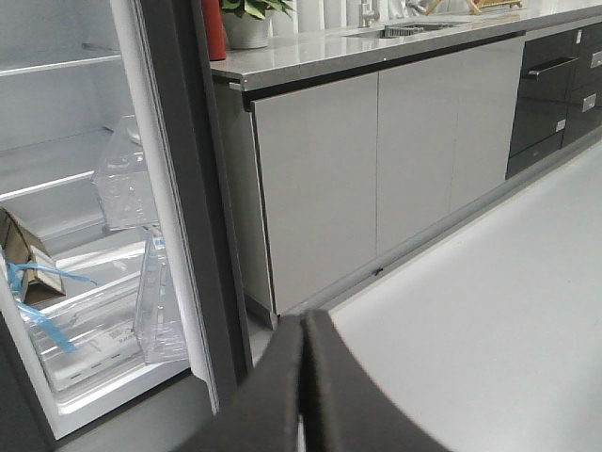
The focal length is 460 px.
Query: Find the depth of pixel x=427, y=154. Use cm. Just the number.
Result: 167
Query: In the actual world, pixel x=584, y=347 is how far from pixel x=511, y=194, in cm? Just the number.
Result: 102
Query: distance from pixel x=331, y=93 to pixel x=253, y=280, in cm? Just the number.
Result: 58
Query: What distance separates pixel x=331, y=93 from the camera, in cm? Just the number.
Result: 128
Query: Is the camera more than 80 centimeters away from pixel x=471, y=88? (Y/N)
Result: Y
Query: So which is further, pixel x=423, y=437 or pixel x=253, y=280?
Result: pixel x=253, y=280
